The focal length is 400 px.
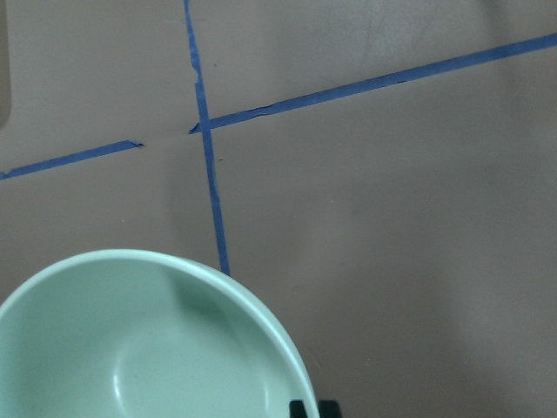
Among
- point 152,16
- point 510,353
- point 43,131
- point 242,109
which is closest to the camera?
point 510,353

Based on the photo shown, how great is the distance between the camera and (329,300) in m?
0.367

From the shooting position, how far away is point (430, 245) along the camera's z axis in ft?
1.127

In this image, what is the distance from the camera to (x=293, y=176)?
379 mm

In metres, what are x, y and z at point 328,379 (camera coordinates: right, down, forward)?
(0.044, 0.156, 0.366)

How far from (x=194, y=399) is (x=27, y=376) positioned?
0.250 feet

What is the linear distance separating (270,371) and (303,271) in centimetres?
19.1

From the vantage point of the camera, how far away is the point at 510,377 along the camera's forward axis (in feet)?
1.065

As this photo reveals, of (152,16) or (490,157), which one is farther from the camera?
(152,16)

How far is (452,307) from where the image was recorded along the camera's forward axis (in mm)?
338

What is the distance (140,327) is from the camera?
194 mm

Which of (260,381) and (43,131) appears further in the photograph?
(43,131)

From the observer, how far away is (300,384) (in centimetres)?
16.8

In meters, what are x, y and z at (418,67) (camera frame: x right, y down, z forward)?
(0.120, -0.122, 0.349)

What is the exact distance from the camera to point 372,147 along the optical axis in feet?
1.177

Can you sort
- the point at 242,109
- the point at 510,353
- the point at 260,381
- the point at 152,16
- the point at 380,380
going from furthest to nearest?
the point at 152,16
the point at 242,109
the point at 380,380
the point at 510,353
the point at 260,381

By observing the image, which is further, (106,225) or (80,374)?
(106,225)

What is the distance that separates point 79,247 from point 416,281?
0.354 meters

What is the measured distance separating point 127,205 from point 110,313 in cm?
25.9

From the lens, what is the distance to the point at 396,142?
0.353 meters

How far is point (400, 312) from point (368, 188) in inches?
4.38

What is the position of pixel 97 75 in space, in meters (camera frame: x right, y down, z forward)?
(-0.202, -0.146, 0.444)

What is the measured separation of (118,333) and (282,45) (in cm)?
29.9
